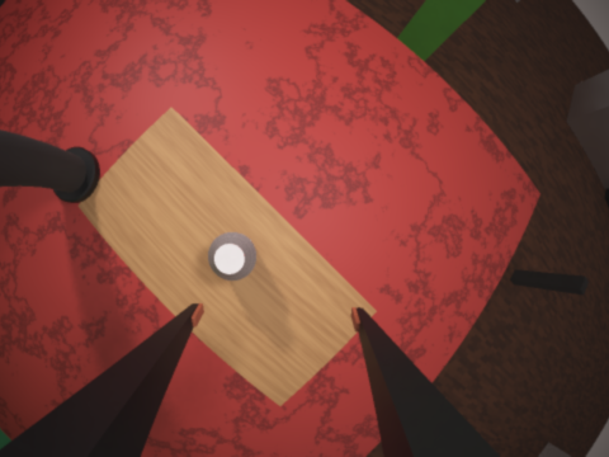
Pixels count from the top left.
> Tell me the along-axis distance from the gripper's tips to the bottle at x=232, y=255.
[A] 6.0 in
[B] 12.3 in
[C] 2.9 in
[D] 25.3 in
[A] 6.0 in
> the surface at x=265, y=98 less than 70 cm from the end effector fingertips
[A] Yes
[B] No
[A] Yes
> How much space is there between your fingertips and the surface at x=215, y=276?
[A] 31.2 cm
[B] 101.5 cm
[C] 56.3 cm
[A] 31.2 cm
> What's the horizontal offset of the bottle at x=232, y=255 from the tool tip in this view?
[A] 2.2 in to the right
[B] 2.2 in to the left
[B] 2.2 in to the left
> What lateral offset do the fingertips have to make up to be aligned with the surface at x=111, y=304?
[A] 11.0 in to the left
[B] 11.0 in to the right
[A] 11.0 in to the left
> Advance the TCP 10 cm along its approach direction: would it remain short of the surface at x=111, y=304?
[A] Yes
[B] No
[A] Yes
